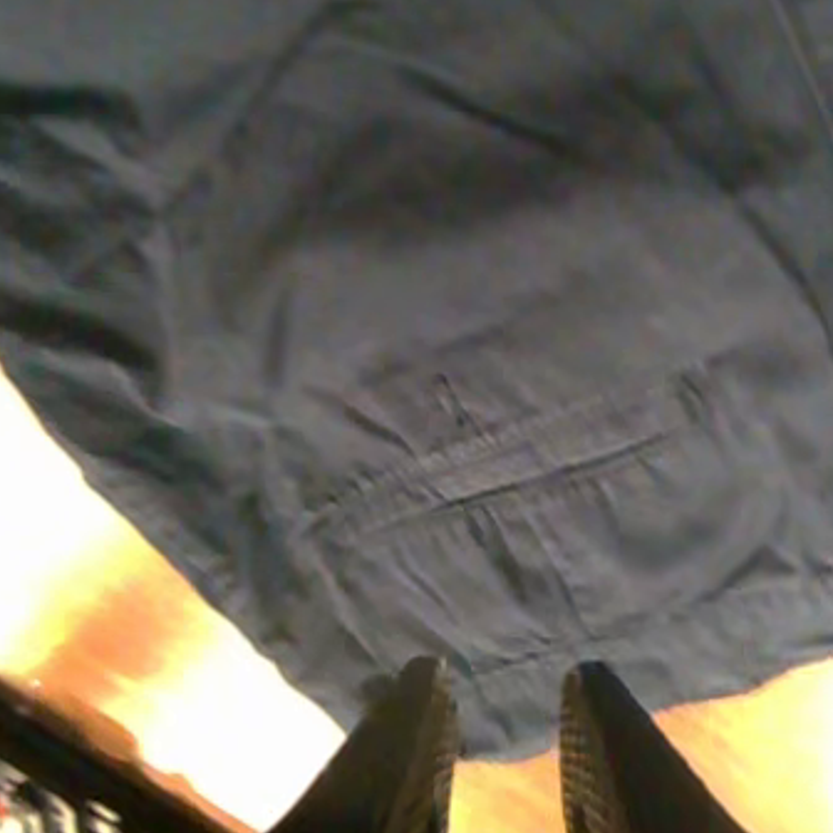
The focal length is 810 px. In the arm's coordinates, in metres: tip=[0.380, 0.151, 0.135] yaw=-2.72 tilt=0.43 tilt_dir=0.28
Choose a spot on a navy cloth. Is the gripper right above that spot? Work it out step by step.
Navy cloth: pixel (668, 318)
Where the gripper would land: (727, 357)
Offset right in the image ≈ -0.017 m
Offset up in the image ≈ 0.009 m
Image right, in the arm's axes = (cos(yaw), sin(yaw)) = (cos(-2.72), sin(-2.72)) = (-0.912, -0.409)
Image up, in the arm's axes = (-sin(yaw), cos(yaw)) = (0.409, -0.912)
Move = offset right × image right + offset up × image up = -0.017 × (-0.912, -0.409) + 0.009 × (0.409, -0.912) = (0.019, -0.001) m
Goal = tip + move = (0.380, 0.151) + (0.019, -0.001) = (0.399, 0.150) m
Length of the move = √(0.019² + (-0.001)²) = 0.019 m
Lined up (within 0.02 m)? 0.019 < 0.02, so yes
